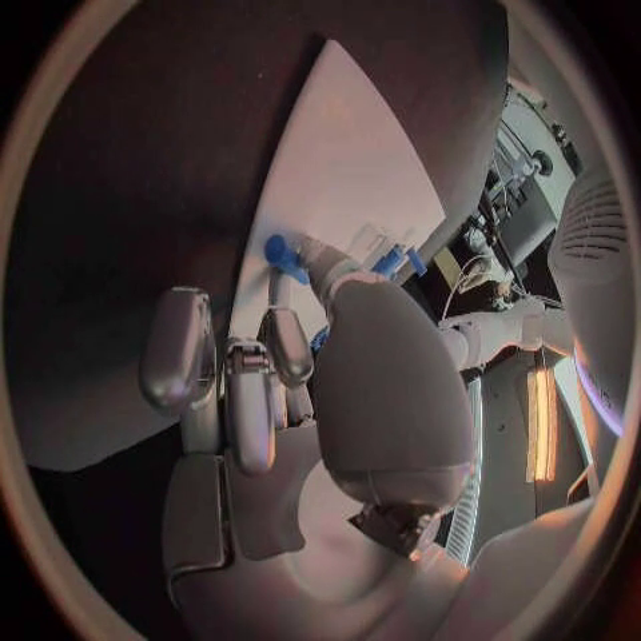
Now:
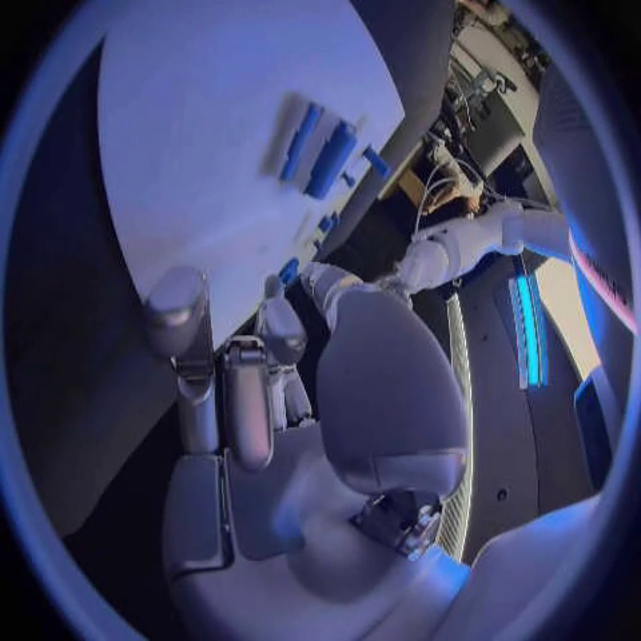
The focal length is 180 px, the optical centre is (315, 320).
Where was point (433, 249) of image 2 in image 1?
[456, 337]
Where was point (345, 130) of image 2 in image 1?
[397, 249]
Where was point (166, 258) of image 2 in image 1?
[257, 311]
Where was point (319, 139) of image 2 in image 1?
[378, 254]
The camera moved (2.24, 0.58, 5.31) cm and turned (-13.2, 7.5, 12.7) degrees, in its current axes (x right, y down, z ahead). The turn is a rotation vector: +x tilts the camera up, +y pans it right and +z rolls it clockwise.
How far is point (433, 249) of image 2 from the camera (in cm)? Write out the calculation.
In image 1: (456, 337)
Lens distortion: too large to triangulate
Estimated depth ≈ 31.5 cm
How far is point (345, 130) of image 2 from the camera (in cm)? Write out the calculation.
In image 1: (397, 249)
Lens distortion: too large to triangulate
Estimated depth ≈ 11.1 cm
